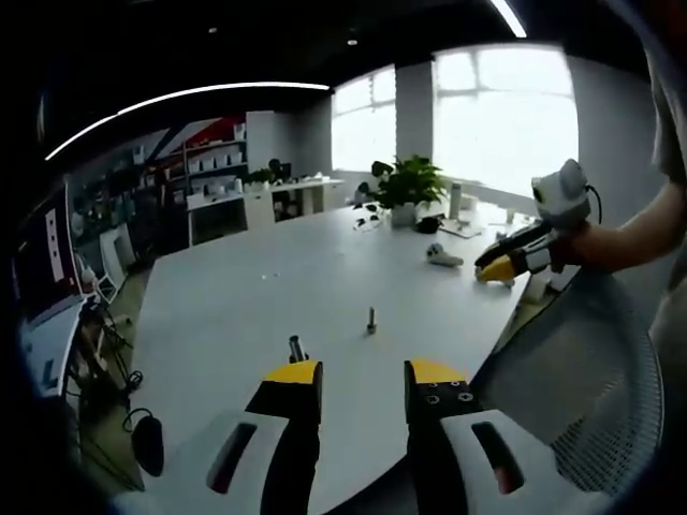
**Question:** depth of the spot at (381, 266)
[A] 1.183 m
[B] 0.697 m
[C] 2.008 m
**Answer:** B

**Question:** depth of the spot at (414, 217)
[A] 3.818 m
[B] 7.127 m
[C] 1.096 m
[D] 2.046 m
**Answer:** C

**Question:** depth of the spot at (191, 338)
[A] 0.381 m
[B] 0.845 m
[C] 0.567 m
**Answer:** A

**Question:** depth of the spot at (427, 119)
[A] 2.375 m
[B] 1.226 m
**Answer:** A

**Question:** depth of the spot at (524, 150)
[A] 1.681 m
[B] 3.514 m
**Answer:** A

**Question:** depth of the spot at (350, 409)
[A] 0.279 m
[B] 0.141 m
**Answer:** A

